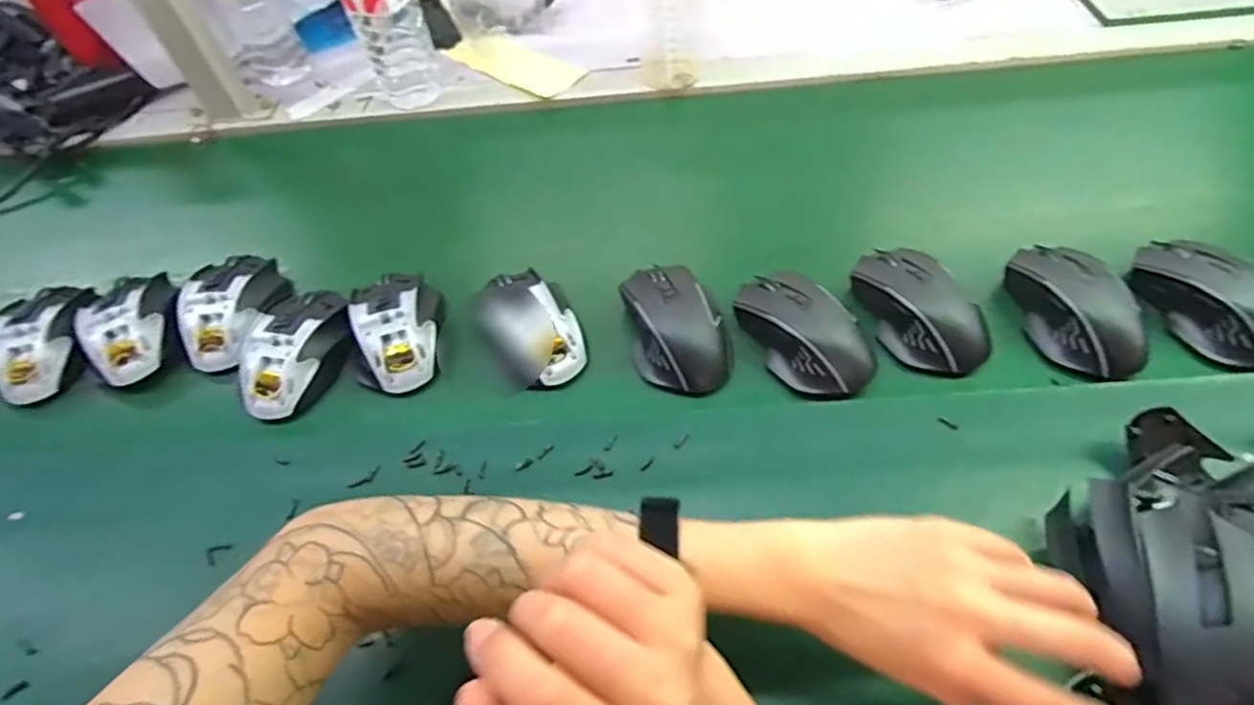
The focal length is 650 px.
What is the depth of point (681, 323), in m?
0.486
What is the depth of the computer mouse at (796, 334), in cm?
48.7
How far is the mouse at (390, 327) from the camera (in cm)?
52.3
